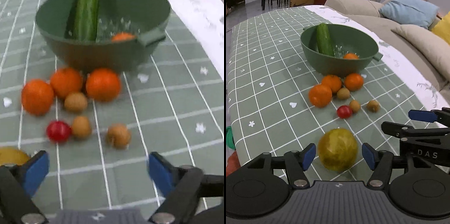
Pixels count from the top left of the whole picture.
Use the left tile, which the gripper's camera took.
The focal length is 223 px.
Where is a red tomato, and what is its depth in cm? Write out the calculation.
Location: (58, 131)
Opposite edges: (48, 124), (68, 138)
Size in pixels = √((68 - 48)² + (138 - 124)²) = 24 px
Actual size ≈ 2.8 cm
Distance from the camera = focal length · actual size / size in pixels = 223 · 2.8 / 24 = 26.0 cm
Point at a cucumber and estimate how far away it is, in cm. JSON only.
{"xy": [86, 13], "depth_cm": 32.0}
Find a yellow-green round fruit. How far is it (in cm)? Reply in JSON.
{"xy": [2, 158], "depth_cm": 18.5}
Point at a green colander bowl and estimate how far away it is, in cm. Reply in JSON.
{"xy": [55, 42], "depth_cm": 25.6}
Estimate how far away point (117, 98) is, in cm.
28.9
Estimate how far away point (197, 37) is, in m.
0.361
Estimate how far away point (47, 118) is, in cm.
27.9
